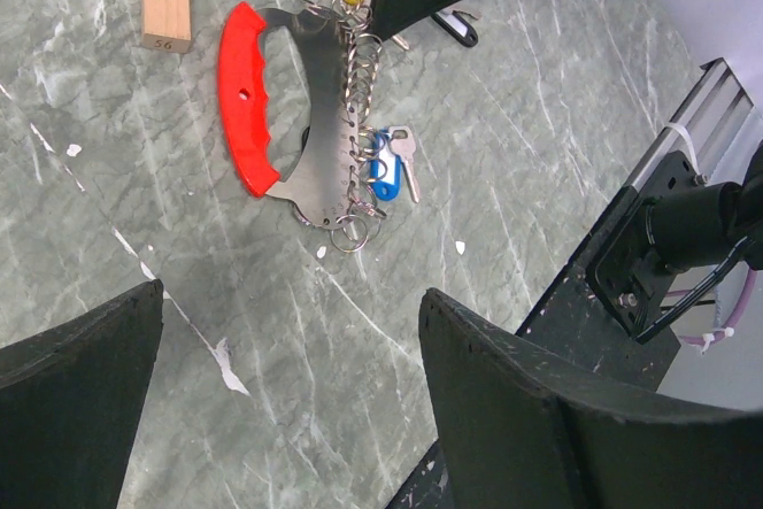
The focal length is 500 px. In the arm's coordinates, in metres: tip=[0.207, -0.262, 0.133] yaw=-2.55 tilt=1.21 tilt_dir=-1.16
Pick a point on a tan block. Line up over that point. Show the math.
Tan block: pixel (167, 4)
Where the gripper would land: (196, 329)
Error right in the picture ~ -0.035 m
Error up in the picture ~ 0.170 m
Picture right, in the arm's axes = (cos(yaw), sin(yaw)) = (cos(-2.55), sin(-2.55)) = (-0.830, -0.558)
Picture up, in the arm's axes = (-sin(yaw), cos(yaw)) = (0.558, -0.830)
Move = error right * picture right + error up * picture up = -0.035 * (-0.830, -0.558) + 0.170 * (0.558, -0.830) = (0.124, -0.122) m
Target = tip + move = (0.207, -0.262) + (0.124, -0.122) = (0.331, -0.384) m
Length of the move = sqrt(0.124**2 + (-0.122)**2) = 0.174 m
Lined up before the move (within 0.02 m)? 0.174 >= 0.02, so no
